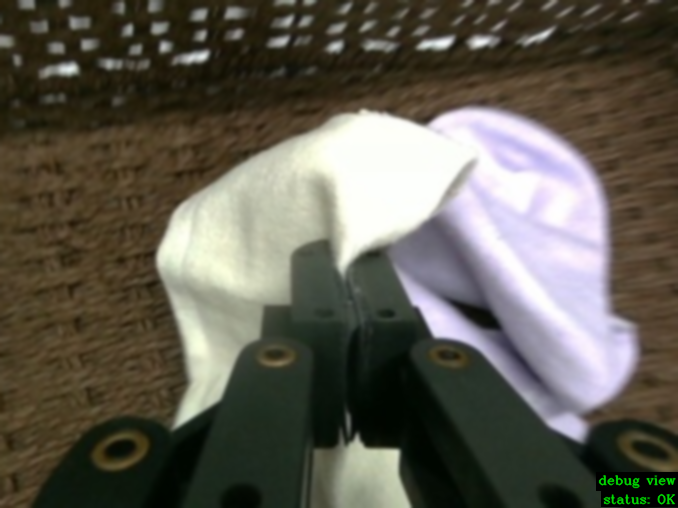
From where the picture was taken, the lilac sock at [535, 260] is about 16.0 cm away.
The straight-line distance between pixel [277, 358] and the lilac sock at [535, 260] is 11.6 cm.
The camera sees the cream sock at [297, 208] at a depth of 11.5 cm.
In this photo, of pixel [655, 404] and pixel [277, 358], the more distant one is pixel [655, 404].
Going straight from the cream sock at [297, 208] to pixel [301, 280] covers 2.9 cm.
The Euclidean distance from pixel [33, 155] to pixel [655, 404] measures 24.6 cm.
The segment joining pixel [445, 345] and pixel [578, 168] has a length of 14.8 cm.
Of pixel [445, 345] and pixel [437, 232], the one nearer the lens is pixel [445, 345].
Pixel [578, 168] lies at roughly 19.4 cm from the camera.
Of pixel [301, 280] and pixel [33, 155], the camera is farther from pixel [33, 155].
